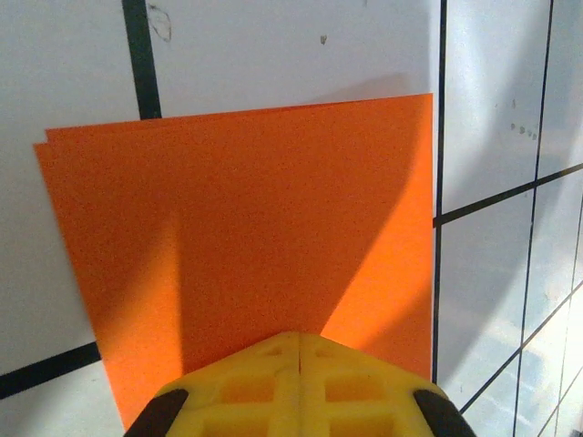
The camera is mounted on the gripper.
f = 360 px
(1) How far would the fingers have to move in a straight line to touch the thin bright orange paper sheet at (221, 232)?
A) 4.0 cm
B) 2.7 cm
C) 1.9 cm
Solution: A)
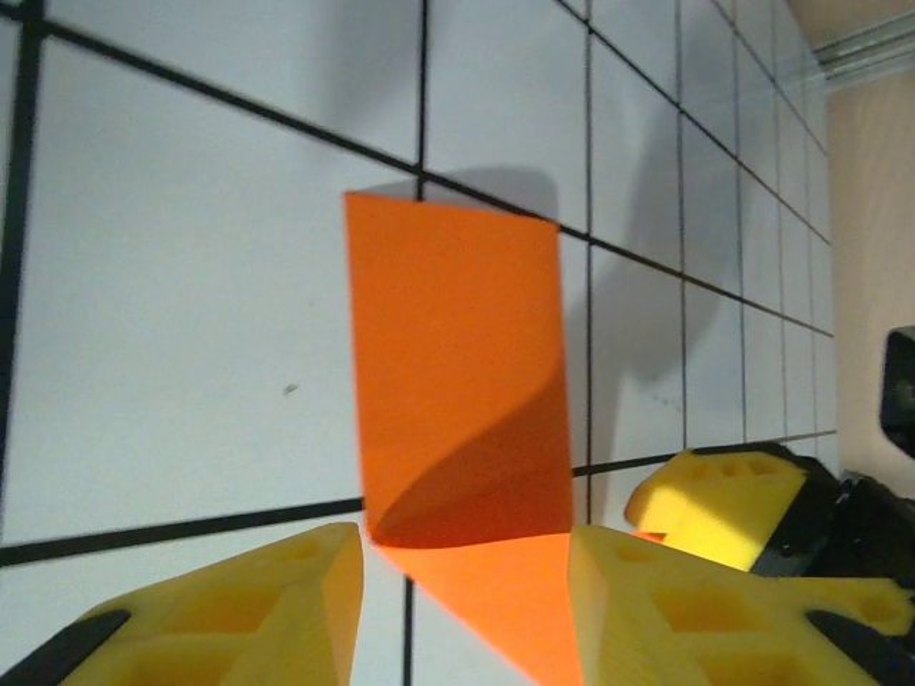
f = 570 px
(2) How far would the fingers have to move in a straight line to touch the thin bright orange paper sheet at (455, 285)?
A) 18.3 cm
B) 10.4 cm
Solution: B)
